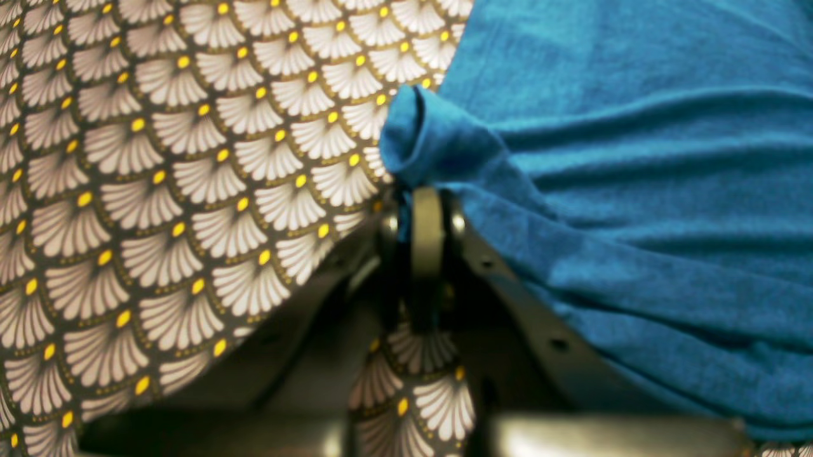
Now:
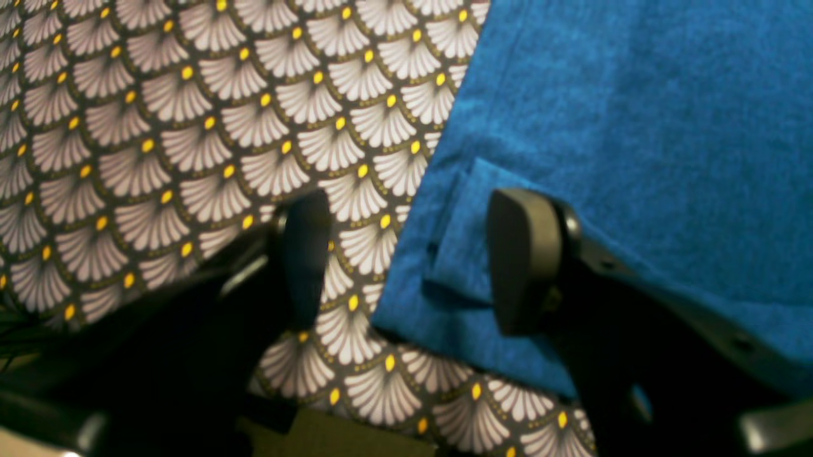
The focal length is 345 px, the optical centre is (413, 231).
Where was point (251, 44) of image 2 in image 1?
[119, 245]
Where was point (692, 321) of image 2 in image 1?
on the gripper
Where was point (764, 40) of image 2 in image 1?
[691, 227]
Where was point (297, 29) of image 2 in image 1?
[180, 225]
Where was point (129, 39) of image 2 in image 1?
out of view
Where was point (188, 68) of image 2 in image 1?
[32, 280]
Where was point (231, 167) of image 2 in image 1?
[67, 418]
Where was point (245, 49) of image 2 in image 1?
[110, 252]
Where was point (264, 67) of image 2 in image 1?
[132, 275]
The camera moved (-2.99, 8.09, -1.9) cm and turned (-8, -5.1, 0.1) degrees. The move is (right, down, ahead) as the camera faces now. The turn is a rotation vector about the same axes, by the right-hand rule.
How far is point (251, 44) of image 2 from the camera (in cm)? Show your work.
Match in image 1: (119, 245)
Lens distortion: small
With the camera's turn undone = (119, 245) rotated by (8, 5.1, -0.1) degrees = (167, 198)
Parallax in y = 198 − 44 = 154 px
Pixels from centre = 198 − 231 = -33 px
Depth = (focal length × move down − pixels from centre × move ahead) ÷ parallax = (345 × 8.09 − (-33) × (-1.9)) ÷ 154 = (2791.05 − 62.7) ÷ 154 = 2728.35 ÷ 154 = 17.7 cm
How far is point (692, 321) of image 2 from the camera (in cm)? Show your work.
Match in image 1: it moves with the camera, so can't triangulate
Estimated depth ≈ 5.5 cm
